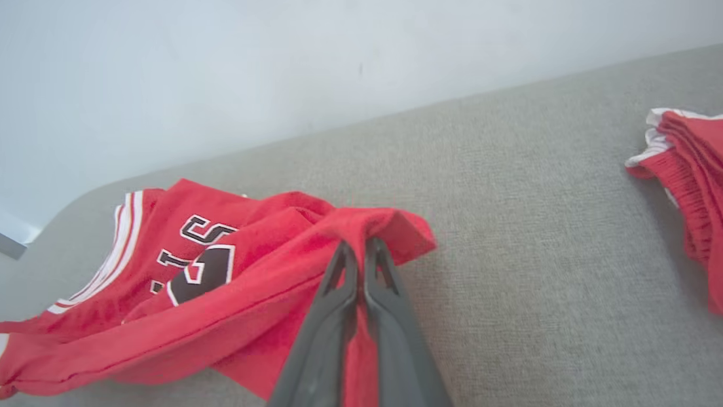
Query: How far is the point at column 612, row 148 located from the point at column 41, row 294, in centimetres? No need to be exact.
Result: About 60 cm
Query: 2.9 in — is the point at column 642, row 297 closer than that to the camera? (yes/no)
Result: No
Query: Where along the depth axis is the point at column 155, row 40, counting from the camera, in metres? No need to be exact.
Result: About 0.51 m
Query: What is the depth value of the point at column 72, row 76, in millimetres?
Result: About 567 mm
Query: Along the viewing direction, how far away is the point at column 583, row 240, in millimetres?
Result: About 199 mm
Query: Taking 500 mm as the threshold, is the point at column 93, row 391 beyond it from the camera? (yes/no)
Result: No
